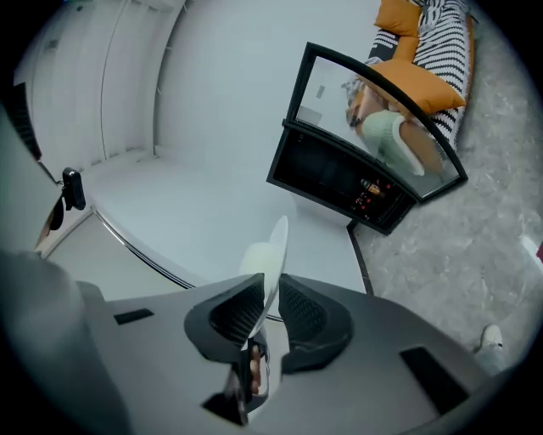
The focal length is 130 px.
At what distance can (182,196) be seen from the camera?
93.0 centimetres

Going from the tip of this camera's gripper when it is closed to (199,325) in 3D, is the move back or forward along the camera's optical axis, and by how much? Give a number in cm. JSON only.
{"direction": "back", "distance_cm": 6.5}

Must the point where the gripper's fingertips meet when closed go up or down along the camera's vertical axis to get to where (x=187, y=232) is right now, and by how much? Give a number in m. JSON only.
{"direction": "down", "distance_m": 0.057}

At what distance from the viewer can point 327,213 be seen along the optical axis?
4.161 feet

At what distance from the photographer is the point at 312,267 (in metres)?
0.79

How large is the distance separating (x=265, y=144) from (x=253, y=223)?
2.330 feet

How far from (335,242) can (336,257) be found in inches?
6.45

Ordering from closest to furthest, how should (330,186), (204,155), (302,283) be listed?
(302,283), (330,186), (204,155)

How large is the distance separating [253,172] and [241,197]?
298 mm

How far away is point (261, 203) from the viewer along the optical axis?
1.17 m

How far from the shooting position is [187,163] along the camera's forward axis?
1.34 metres

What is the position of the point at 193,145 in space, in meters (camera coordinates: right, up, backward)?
(-0.888, 0.775, -1.210)

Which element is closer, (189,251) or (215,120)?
(189,251)

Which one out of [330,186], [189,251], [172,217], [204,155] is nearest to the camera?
[189,251]

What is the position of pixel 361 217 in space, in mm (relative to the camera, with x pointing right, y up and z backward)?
(605, -23, -771)

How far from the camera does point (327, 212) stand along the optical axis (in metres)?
1.26

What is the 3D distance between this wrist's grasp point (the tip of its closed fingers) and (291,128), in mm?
677

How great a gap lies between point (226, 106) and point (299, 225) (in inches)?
50.48

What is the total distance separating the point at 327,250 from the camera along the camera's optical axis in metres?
0.94

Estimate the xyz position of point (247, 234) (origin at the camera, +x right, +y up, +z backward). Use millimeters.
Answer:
(-165, -136, -845)

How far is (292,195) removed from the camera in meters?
1.28

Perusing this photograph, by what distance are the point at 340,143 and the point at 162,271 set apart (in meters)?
1.23

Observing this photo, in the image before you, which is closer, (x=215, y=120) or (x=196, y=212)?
(x=196, y=212)

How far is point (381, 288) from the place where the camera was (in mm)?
665

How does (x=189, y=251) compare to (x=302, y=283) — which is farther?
(x=189, y=251)

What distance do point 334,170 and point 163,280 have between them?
1.43m

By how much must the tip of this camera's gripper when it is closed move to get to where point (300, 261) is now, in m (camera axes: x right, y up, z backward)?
(0.195, -0.253, -0.695)
